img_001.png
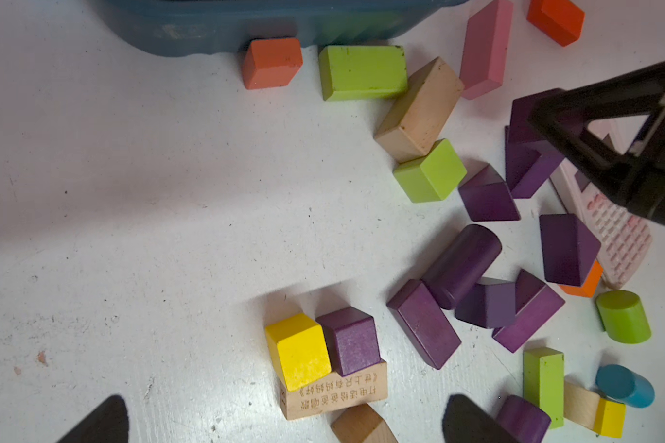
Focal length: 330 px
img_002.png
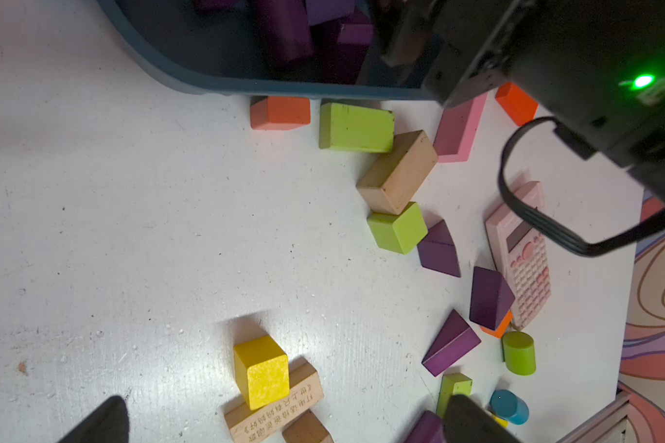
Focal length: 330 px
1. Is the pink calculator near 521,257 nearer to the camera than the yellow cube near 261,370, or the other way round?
Should be the yellow cube.
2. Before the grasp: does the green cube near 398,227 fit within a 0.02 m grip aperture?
No.
